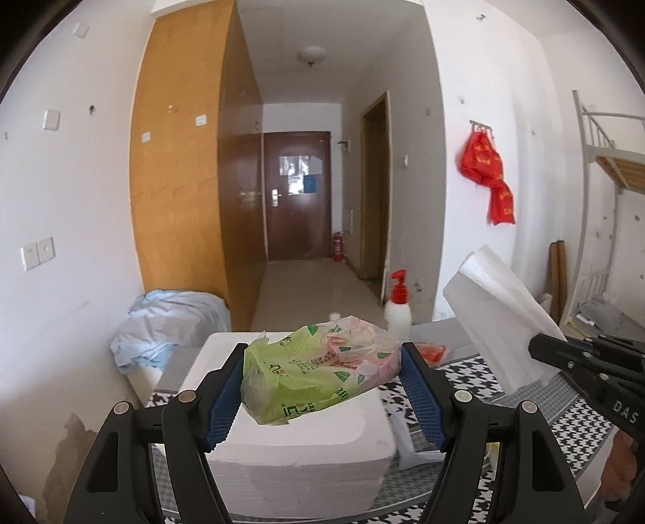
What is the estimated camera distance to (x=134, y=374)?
2.930ft

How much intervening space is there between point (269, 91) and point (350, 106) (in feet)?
3.690

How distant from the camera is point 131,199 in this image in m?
1.077

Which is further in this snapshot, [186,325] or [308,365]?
[186,325]

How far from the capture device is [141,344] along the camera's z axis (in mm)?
881

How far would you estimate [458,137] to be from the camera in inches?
44.94

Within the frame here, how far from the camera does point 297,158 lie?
135.09 inches

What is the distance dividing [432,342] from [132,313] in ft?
4.685

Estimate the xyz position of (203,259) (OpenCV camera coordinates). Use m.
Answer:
(-0.682, -0.116, 1.287)

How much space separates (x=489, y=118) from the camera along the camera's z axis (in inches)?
43.54

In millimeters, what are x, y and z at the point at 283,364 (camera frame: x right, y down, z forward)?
(-16, 34, 95)

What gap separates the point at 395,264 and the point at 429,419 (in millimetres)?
2078

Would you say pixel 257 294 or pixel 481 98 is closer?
pixel 481 98

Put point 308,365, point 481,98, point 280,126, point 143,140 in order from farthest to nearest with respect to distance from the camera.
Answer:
point 280,126 > point 481,98 > point 143,140 > point 308,365

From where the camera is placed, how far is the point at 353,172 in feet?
9.842

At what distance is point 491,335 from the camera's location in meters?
0.157

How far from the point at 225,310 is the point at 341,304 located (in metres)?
1.325
